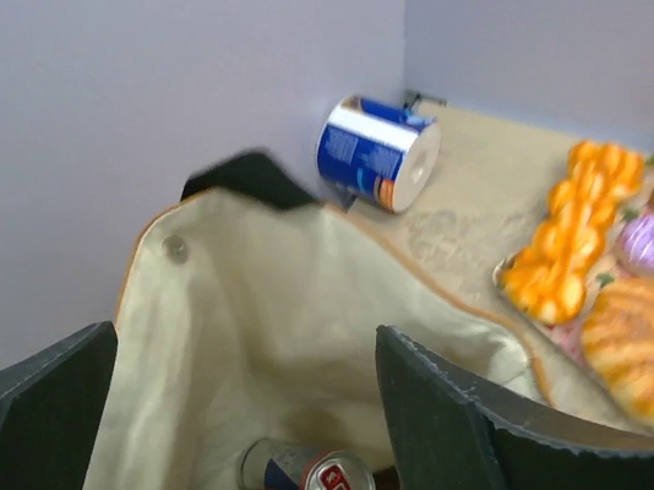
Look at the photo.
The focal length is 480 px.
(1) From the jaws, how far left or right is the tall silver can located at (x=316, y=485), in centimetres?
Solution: right by 3.8 centimetres
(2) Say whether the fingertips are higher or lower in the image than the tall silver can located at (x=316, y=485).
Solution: higher
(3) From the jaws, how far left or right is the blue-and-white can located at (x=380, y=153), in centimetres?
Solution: right by 12.4 centimetres
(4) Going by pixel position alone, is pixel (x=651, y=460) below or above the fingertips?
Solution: below
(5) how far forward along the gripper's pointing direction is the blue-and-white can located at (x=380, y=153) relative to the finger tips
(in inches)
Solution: 12.8 inches
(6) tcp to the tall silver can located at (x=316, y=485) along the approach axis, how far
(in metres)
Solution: 0.013 metres
